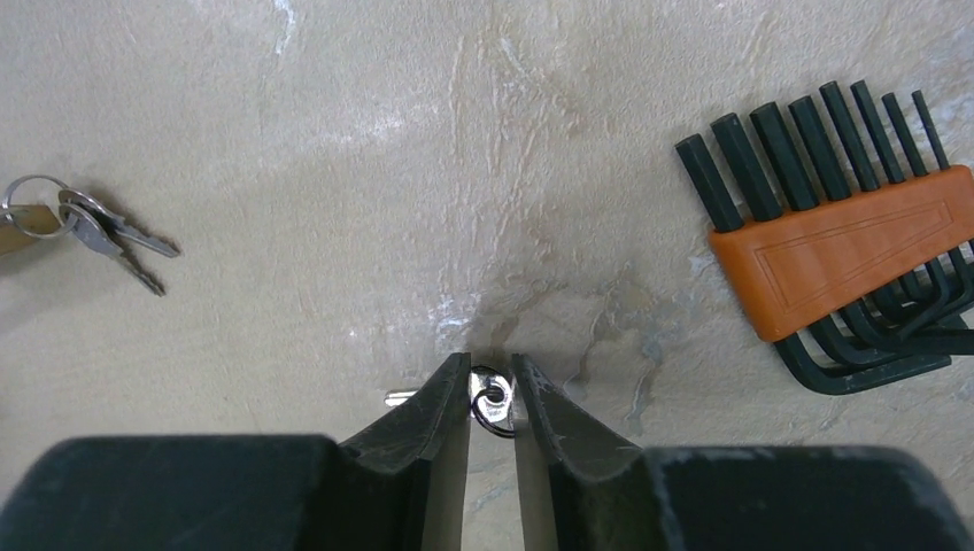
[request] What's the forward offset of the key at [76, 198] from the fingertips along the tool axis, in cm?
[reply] 4.7 cm.
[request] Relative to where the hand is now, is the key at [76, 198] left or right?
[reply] Left.
